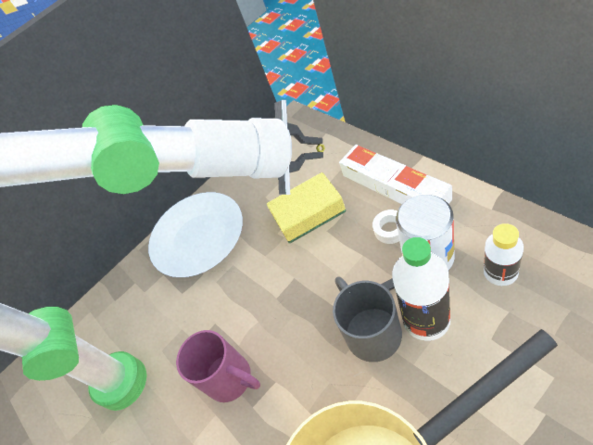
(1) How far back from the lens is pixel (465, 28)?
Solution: 729 mm
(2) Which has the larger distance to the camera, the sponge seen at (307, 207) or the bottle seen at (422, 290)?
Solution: the sponge
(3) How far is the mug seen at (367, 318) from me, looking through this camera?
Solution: 670 mm
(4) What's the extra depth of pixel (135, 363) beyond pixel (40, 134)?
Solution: 279 mm
